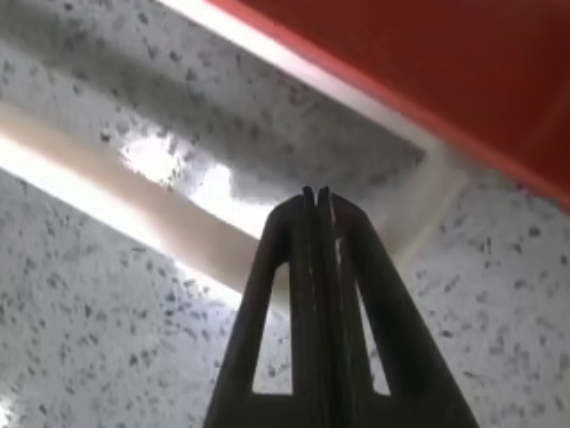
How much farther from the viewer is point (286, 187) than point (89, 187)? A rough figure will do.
Approx. 33 millimeters.
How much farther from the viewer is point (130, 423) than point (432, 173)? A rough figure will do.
Approx. 45 millimeters.
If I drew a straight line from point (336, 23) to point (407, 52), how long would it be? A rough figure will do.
Approx. 19 millimeters.
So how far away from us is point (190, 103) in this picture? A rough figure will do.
Approx. 156 millimeters.
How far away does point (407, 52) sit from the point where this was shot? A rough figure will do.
Approx. 143 millimeters.
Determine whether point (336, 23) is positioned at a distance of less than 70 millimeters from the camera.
No.
